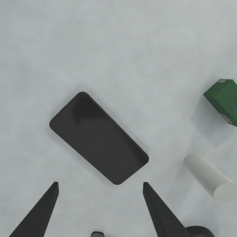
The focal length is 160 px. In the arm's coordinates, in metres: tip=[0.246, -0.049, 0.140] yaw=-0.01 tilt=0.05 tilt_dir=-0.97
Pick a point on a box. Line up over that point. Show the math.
Box: pixel (230, 102)
Going straight down, the gripper lands at: (99, 143)
Gap right in the image: about 0.174 m
Gap up in the image: about 0.065 m
Image right, in the arm's axes = (cos(yaw), sin(yaw)) = (cos(-0.01), sin(-0.01)) = (1.000, -0.010)
Image up, in the arm's axes = (-sin(yaw), cos(yaw)) = (0.010, 1.000)
Move = gap right * image right + gap up * image up = 0.174 * (1.000, -0.010) + 0.065 * (0.010, 1.000) = (0.175, 0.063) m
Target = tip + move = (0.246, -0.049) + (0.175, 0.063) = (0.421, 0.014) m
Length of the move = sqrt(0.175^2 + 0.063^2) = 0.186 m
Lined up before moving (within 0.02 m)? 0.186 >= 0.02, so no
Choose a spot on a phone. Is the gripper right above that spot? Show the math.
Phone: pixel (98, 138)
Going straight down, the gripper lands at: (99, 143)
Gap right in the image: about 0.000 m
Gap up in the image: about 0.008 m
Image right, in the arm's axes = (cos(yaw), sin(yaw)) = (cos(-0.01), sin(-0.01)) = (1.000, -0.010)
Image up, in the arm's axes = (-sin(yaw), cos(yaw)) = (0.010, 1.000)
Move = gap right * image right + gap up * image up = 0.000 * (1.000, -0.010) + 0.008 * (0.010, 1.000) = (0.000, 0.008) m
Target = tip + move = (0.246, -0.049) + (0.000, 0.008) = (0.246, -0.041) m
Length of the move = sqrt(0.000^2 + 0.008^2) = 0.008 m
Lined up (within 0.02 m)? 0.008 < 0.02, so yes
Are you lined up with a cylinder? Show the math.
Cylinder: pixel (211, 179)
Going straight down, the gripper lands at: (99, 143)
Gap right in the image: about 0.143 m
Gap up in the image: about -0.029 m
Image right, in the arm's axes = (cos(yaw), sin(yaw)) = (cos(-0.01), sin(-0.01)) = (1.000, -0.010)
Image up, in the arm's axes = (-sin(yaw), cos(yaw)) = (0.010, 1.000)
Move = gap right * image right + gap up * image up = 0.143 * (1.000, -0.010) + (-0.029) * (0.010, 1.000) = (0.143, -0.030) m
Target = tip + move = (0.246, -0.049) + (0.143, -0.030) = (0.389, -0.079) m
Length of the move = sqrt(0.143^2 + (-0.030)^2) = 0.146 m
Lined up (within 0.02 m)? 0.146 >= 0.02, so no
